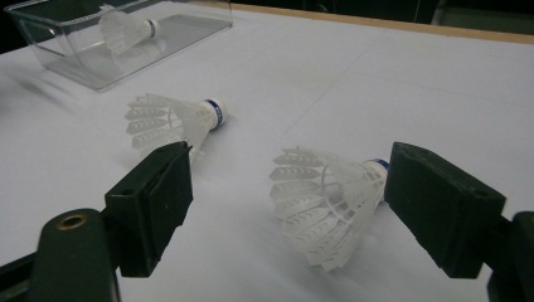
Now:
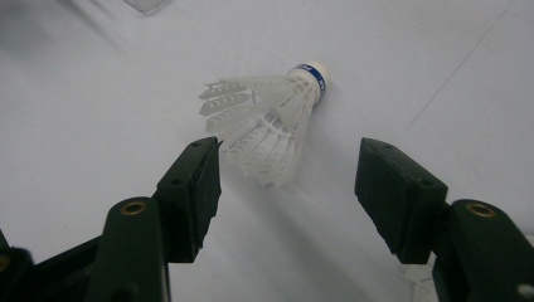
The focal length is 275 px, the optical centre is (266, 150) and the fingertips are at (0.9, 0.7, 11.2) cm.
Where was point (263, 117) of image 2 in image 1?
[178, 137]
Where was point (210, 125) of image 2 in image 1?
[136, 142]
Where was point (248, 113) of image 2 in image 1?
[166, 134]
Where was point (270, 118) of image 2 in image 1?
[183, 137]
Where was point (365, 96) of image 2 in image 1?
[254, 120]
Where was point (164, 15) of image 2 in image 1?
[113, 91]
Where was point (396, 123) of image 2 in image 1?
[275, 133]
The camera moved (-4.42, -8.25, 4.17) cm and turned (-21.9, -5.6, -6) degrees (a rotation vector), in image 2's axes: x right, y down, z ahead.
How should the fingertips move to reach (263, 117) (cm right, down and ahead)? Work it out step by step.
Match in image 1: (178, 137)
Lens distortion: small
Without the rotation = (178, 137) rotated by (21.9, 5.6, 6) degrees = (207, 17)
Shift in y = 17 - 117 = -100 px
Pixels from centre = 17 - 150 = -133 px
Depth = (focal length * move down - pixels from centre * move ahead) / shift = (275 * (-8.25) - (-133) * 4.17) / (-100) = (-2268.75 - (-554.61)) / (-100) = -1714.14 / (-100) = 17.1 cm
Right of the camera = (x - centre x) * depth / focal length = (263 - 266) * 17.1 / 275 = -0.2 cm
Down from the camera = (y - centre y) * depth / focal length = (117 - 150) * 17.1 / 275 = -2.1 cm
Offset = (right, down, depth) - fingertips = (-0.2, -2.1, 17.1) - (0.9, 0.7, 11.2) = (-1.1, -2.8, 5.9) cm
Would closing now pinch that exact spot? no
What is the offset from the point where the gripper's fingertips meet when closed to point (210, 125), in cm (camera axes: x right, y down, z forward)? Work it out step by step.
Match in image 1: (136, 142)
Lens distortion: small
Without the rotation = (136, 142) rotated by (21.9, 5.6, 6) degrees = (164, 19)
Shift in y = 19 - 125 = -106 px
Pixels from centre = 19 - 150 = -131 px
Depth = (focal length * move down - pixels from centre * move ahead) / shift = (275 * (-8.25) - (-131) * 4.17) / (-106) = (-2268.75 - (-546.27)) / (-106) = -1722.48 / (-106) = 16.2 cm
Right of the camera = (x - centre x) * depth / focal length = (210 - 266) * 16.2 / 275 = -3.3 cm
Down from the camera = (y - centre y) * depth / focal length = (125 - 150) * 16.2 / 275 = -1.5 cm
Offset = (right, down, depth) - fingertips = (-3.3, -1.5, 16.2) - (0.9, 0.7, 11.2) = (-4.2, -2.2, 5.0) cm
Would closing now pinch that exact spot? no
